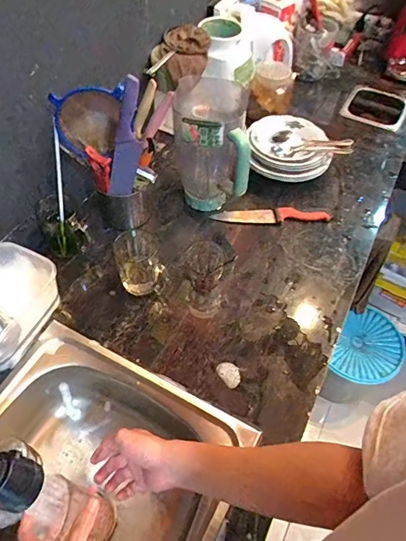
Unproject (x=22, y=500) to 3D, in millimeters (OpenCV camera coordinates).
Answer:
(-179, 226, 410)

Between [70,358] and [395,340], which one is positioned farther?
[395,340]

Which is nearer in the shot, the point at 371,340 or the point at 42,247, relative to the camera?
the point at 42,247

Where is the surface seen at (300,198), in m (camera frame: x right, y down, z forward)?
(0.220, -0.165, 0.963)

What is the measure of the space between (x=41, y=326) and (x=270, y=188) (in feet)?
1.86

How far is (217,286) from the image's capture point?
2.647ft

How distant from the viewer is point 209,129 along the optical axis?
0.73 metres

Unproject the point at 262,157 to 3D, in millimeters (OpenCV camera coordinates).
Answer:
(131, -250, 932)

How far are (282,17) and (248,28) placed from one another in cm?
10.4

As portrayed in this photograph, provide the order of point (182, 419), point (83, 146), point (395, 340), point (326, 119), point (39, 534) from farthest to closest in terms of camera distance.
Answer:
point (395, 340), point (326, 119), point (83, 146), point (182, 419), point (39, 534)

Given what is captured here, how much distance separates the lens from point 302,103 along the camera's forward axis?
1.18m

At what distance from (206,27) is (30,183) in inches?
24.46

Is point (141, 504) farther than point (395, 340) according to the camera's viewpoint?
No

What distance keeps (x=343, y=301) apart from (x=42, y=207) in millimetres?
596

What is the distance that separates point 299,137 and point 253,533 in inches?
30.74

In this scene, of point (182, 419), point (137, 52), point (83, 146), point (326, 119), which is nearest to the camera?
point (182, 419)

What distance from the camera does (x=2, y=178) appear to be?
689mm

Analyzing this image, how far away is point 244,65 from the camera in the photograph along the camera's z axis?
1.04m

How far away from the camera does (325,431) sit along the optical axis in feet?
4.86

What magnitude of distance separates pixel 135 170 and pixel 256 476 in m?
0.53

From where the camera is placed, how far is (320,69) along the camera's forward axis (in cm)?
123.7

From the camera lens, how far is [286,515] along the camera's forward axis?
0.47m

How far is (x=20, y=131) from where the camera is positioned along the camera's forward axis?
685 mm
